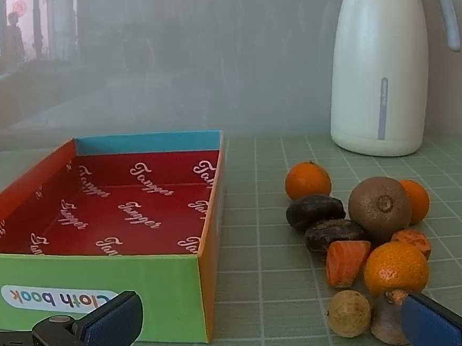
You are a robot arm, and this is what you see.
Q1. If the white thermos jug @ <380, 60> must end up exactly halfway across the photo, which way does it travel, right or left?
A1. Left.

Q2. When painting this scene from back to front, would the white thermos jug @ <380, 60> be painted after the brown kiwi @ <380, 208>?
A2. No.

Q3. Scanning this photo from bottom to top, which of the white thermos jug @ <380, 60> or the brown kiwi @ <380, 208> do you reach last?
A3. The white thermos jug.

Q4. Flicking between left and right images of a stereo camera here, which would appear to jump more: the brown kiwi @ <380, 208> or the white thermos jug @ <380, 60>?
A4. The brown kiwi.

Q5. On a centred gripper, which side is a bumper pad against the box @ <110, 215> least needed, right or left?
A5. Right.

